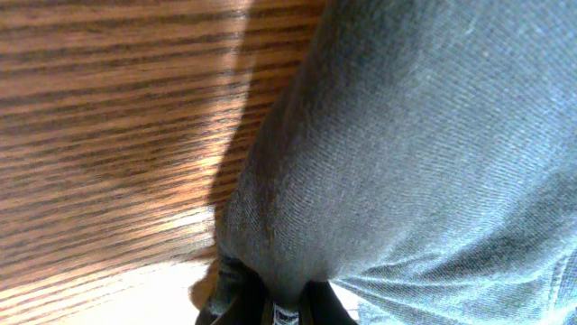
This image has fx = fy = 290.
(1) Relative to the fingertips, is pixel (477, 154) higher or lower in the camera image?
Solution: higher
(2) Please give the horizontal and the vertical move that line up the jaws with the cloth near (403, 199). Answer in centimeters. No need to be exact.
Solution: right by 4 centimetres; up by 2 centimetres
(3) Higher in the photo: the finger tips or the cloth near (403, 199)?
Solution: the cloth near (403, 199)
